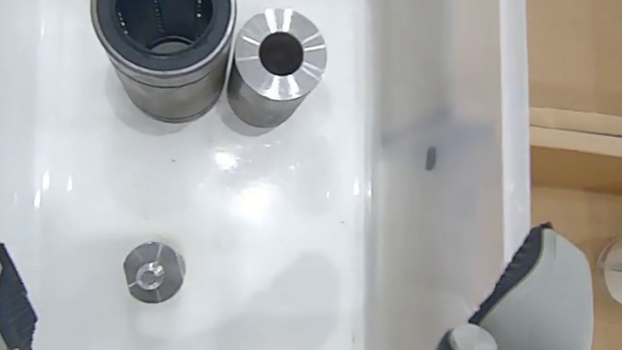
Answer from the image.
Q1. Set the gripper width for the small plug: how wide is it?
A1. Side to side, the width of the small plug is about 2.3 centimetres.

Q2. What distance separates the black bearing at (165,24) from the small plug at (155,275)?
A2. The black bearing and the small plug sit about 10.9 centimetres from each other.

